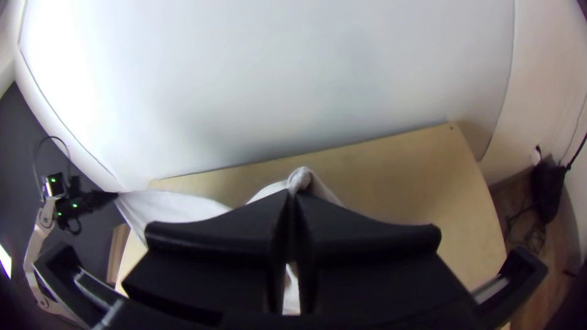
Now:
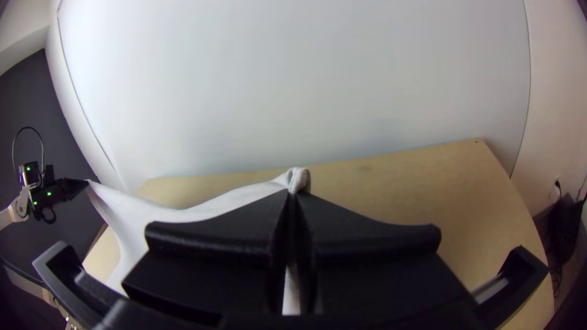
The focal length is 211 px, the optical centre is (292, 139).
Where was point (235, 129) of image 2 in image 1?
[225, 131]
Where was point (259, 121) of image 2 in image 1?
[247, 122]
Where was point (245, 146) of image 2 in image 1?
[237, 143]
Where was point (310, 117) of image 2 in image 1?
[294, 114]
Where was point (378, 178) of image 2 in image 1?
[360, 167]
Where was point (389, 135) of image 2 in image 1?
[369, 122]
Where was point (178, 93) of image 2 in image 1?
[163, 106]
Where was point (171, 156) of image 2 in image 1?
[167, 159]
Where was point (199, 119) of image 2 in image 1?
[189, 126]
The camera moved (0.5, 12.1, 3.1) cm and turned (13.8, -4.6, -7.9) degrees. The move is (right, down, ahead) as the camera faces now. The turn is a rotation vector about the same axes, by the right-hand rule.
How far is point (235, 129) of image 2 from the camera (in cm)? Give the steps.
In image 1: (225, 131)
Lens distortion: small
Without the rotation = (225, 131) rotated by (-13.8, 4.6, 7.9) degrees = (241, 174)
Parallax in y = 174 - 129 = 45 px
Pixels from centre = 174 - 139 = 35 px
Depth = (focal length * move down - pixels from centre * move ahead) / parallax = (211 * 12.1 - 35 * 3.1) / 45 = (2553.1 - 108.5) / 45 = 2444.6 / 45 = 54.3 cm
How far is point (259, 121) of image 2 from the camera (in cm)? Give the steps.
In image 1: (247, 122)
Lens distortion: small
Without the rotation = (247, 122) rotated by (-13.8, 4.6, 7.9) degrees = (263, 168)
Parallax in y = 168 - 121 = 47 px
Pixels from centre = 168 - 139 = 29 px
Depth = (focal length * move down - pixels from centre * move ahead) / parallax = (211 * 12.1 - 29 * 3.1) / 47 = (2553.1 - 89.9) / 47 = 2463.2 / 47 = 52.4 cm
